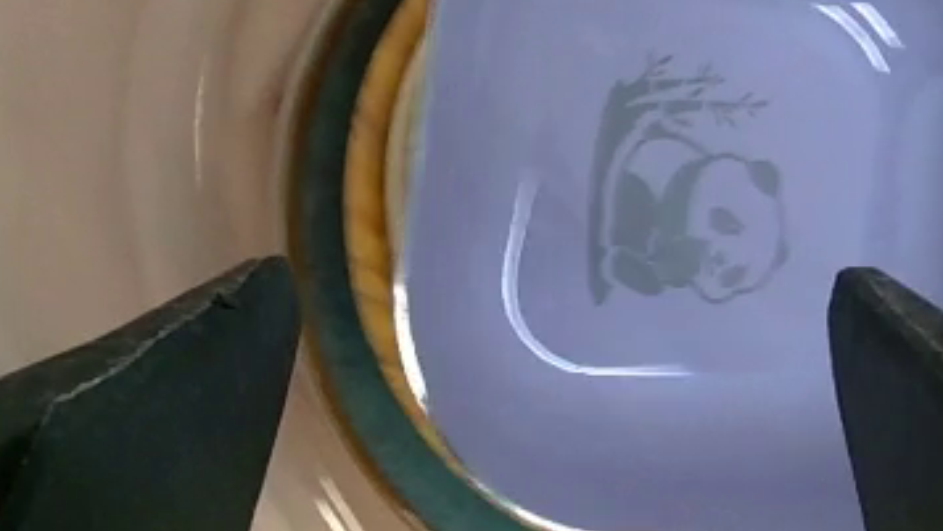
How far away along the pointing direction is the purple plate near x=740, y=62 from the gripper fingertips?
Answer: Approximately 114 millimetres
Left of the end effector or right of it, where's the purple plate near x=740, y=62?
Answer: Right
